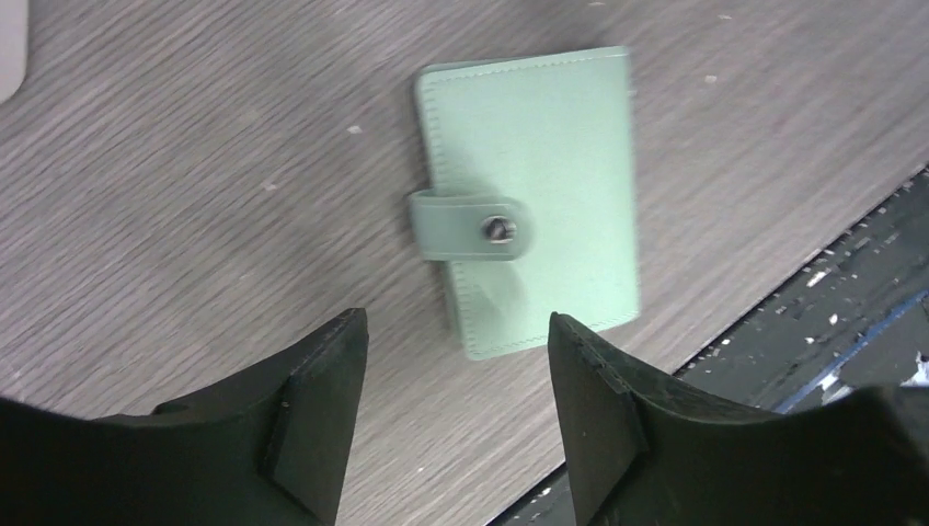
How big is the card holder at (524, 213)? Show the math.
True size ≈ 10.3 cm
Edges: (515, 60), (530, 346)
Size in the image = √((530 - 515)² + (346 - 60)²) = 286 px
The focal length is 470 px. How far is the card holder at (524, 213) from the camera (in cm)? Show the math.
Depth = focal length · true size / size in the image = 470 · 10.3 / 286 = 16.9 cm
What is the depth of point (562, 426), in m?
0.132
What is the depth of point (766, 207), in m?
0.216
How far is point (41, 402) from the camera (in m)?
0.157
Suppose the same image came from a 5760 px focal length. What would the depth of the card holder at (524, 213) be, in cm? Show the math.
Depth = focal length · true size / size in the image = 5760 · 10.3 / 286 = 207.4 cm
